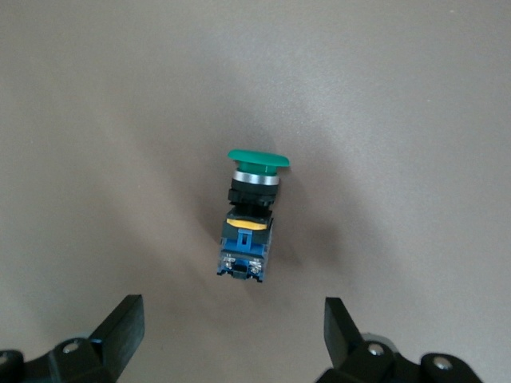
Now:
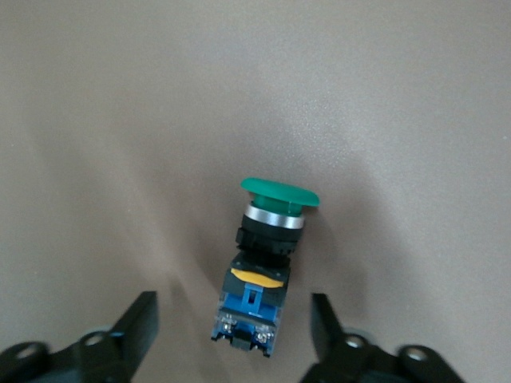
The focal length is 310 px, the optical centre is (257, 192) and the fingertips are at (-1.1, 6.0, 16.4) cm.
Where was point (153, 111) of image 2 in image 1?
[149, 102]
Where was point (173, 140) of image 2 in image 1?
[169, 125]
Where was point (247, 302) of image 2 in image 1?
[241, 243]
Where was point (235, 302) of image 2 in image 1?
[232, 244]
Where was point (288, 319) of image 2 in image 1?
[275, 257]
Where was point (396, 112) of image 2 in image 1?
[345, 87]
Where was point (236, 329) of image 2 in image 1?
[235, 264]
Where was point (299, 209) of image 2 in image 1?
[274, 170]
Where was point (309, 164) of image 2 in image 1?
[280, 135]
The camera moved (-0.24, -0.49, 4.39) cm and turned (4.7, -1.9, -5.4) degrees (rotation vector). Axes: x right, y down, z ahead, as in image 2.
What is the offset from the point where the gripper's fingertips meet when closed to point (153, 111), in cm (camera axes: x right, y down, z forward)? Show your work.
In image 1: (149, 102)
Lens distortion: small
Without the rotation = (149, 102) rotated by (-4.7, 1.9, 5.4) degrees = (170, 121)
Disparity in x = 170 − 153 = 17 px
Pixels from centre = 170 − 257 = -87 px
Depth = (focal length × move right − pixels from centre × move ahead) ÷ disparity = (310 × (-0.24) − (-87) × 4.39) ÷ 17 = (-74.4 − (-381.93)) ÷ 17 = 307.53 ÷ 17 = 18.1 cm
Right of the camera = (x − centre x) × depth ÷ focal length = (153 − 257) × 18.1 ÷ 310 = -6.1 cm
Down from the camera = (y − centre y) × depth ÷ focal length = (111 − 192) × 18.1 ÷ 310 = -4.7 cm
From the fingertips = (right, down, depth) − fingertips = (-6.1, -4.7, 18.1) − (-1.1, 6.0, 16.4) = (-5.0, -10.7, 1.7) cm
Is that point where the fingertips would close? no
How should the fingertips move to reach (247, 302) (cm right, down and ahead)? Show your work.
In image 1: (241, 243)
Lens distortion: small
Without the rotation = (241, 243) rotated by (-4.7, 1.9, 5.4) degrees = (245, 268)
Disparity in y = 268 − 302 = -34 px
Pixels from centre = 268 − 192 = 76 px
Depth = (focal length × move down − pixels from centre × move ahead) ÷ disparity = (310 × (-0.49) − 76 × 4.39) ÷ (-34) = (-151.9 − 333.64) ÷ (-34) = -485.54 ÷ (-34) = 14.3 cm
Right of the camera = (x − centre x) × depth ÷ focal length = (247 − 257) × 14.3 ÷ 310 = -0.5 cm
Down from the camera = (y − centre y) × depth ÷ focal length = (302 − 192) × 14.3 ÷ 310 = 5.1 cm
From the fingertips = (right, down, depth) − fingertips = (-0.5, 5.1, 14.3) − (-1.1, 6.0, 16.4) = (0.6, -0.9, -2.1) cm
Is that point where the fingertips would close? maybe
